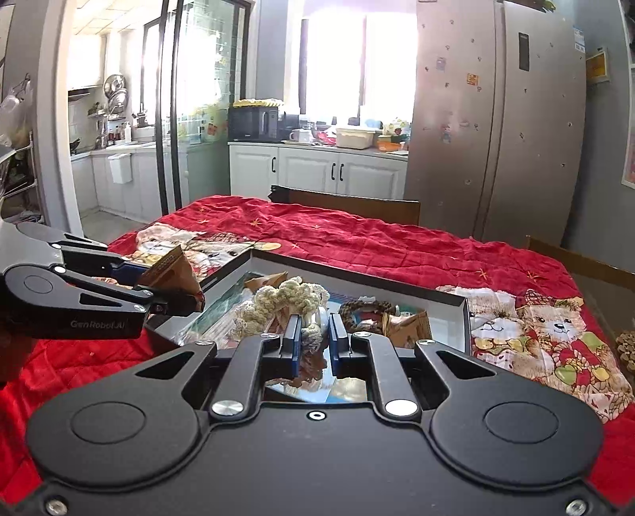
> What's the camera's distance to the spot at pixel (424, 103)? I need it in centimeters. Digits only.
120.4
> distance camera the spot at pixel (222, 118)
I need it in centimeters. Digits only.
216.6
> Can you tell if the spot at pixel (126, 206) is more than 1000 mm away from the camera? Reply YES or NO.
YES.
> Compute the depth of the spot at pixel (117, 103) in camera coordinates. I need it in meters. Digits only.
2.831
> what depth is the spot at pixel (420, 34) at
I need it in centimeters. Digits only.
106.2
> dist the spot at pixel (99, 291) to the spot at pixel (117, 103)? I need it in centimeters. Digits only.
409.2
